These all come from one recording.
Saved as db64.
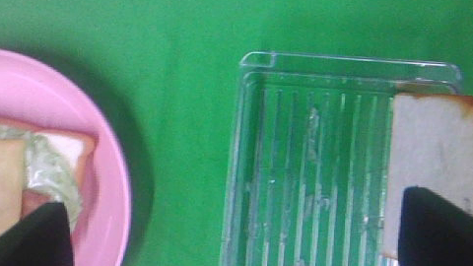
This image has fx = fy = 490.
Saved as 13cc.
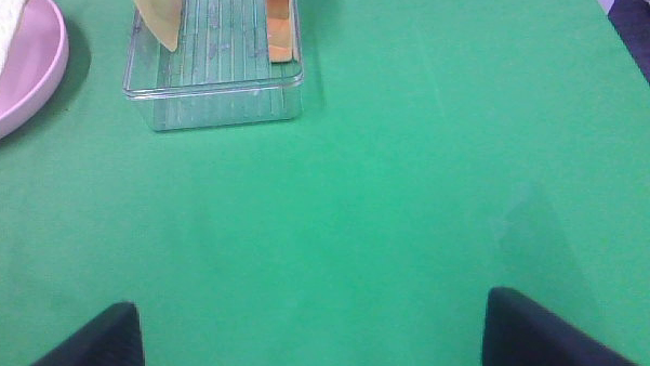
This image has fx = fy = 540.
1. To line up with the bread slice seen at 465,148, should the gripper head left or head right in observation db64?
Right.
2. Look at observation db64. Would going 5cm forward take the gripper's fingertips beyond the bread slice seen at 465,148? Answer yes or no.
No.
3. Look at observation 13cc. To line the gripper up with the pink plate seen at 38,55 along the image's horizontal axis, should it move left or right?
Left.
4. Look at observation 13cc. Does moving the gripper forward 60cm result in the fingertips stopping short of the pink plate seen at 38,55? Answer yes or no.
No.
